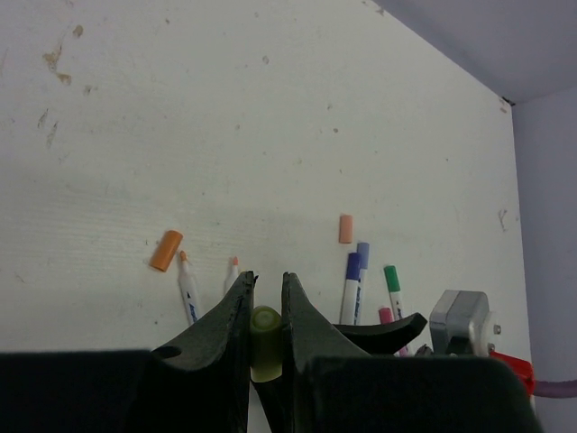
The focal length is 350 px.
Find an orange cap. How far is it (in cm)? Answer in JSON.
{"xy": [165, 252], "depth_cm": 26.1}
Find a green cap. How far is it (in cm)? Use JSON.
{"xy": [391, 277], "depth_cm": 42.4}
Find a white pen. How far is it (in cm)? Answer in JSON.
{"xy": [187, 280], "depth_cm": 27.3}
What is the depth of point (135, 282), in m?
0.253
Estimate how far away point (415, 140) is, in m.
0.503
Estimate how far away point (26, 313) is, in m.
0.213
